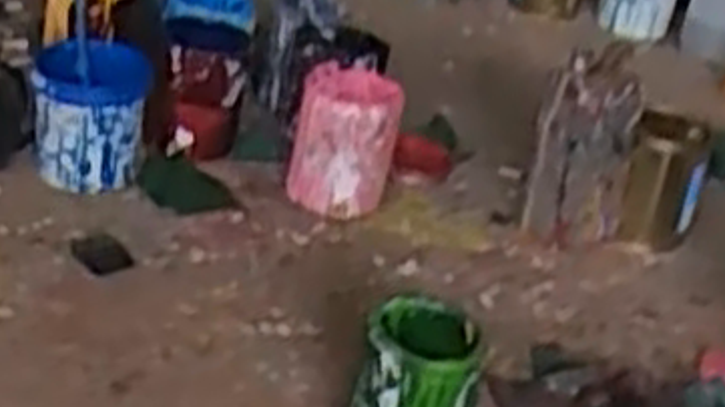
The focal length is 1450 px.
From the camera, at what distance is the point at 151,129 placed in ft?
4.842

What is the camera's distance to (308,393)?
1.236m

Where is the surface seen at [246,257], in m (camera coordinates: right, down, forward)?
(-0.113, 0.052, 1.398)

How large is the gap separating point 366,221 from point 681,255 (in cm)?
32.7

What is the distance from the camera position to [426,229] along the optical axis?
1496 millimetres

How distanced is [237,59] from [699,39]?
75.6 centimetres

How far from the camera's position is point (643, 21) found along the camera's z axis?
2.041 m

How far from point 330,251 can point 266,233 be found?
0.066 meters

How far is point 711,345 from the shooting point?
4.469ft

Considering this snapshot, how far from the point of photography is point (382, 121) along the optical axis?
1.455 m

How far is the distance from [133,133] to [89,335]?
257 millimetres

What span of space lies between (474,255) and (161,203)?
0.326 m

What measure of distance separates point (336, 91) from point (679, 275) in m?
0.392

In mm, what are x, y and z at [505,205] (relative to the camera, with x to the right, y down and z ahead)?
(155, 2, 1597)

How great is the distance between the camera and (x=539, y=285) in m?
1.443

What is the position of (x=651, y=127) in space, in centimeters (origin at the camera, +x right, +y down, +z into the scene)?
(29.2, -7.7, 149.0)

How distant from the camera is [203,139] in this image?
1534mm

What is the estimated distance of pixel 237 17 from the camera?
162.0cm
